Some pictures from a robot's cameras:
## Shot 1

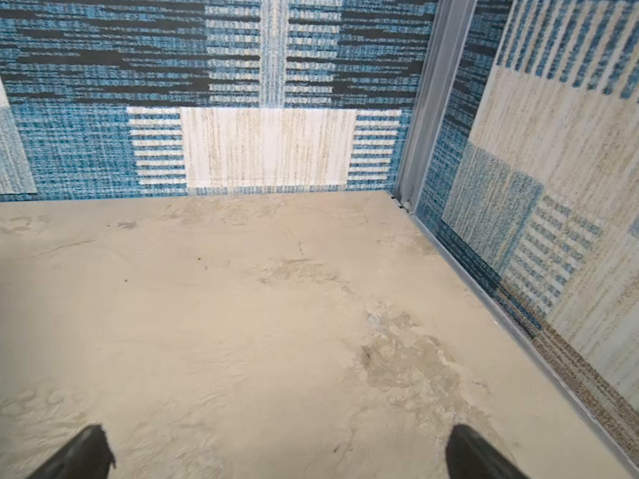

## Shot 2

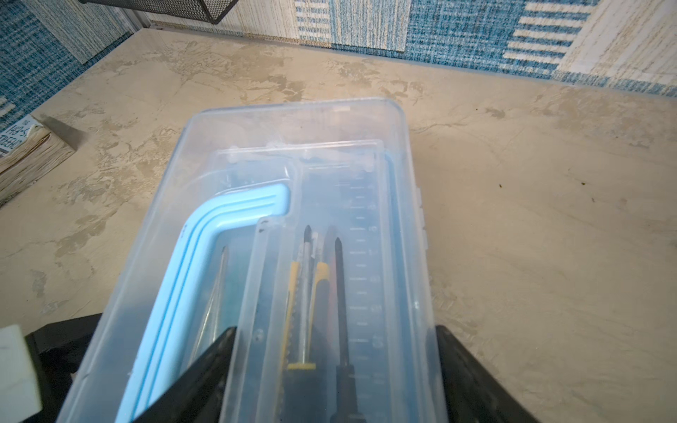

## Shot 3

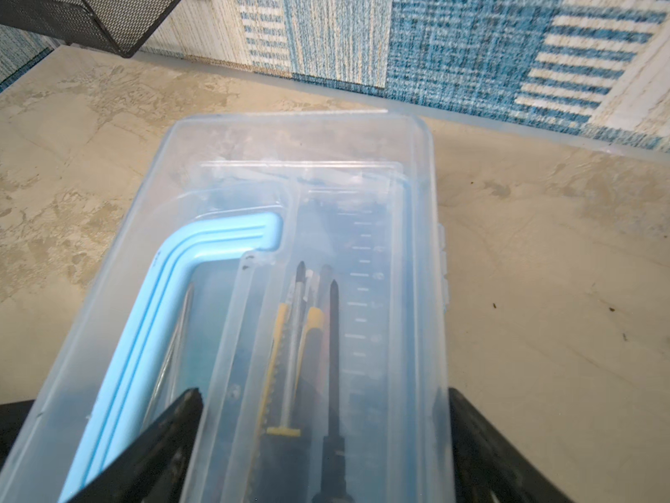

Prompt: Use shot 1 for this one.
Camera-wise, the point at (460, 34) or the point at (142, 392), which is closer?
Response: The point at (142, 392)

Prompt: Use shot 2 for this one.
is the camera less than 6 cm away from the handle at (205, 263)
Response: No

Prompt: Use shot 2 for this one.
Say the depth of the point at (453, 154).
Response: 27 cm

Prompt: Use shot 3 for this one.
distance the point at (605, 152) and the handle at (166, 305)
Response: 37 cm

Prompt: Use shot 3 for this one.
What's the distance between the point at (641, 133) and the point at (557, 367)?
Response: 24 cm

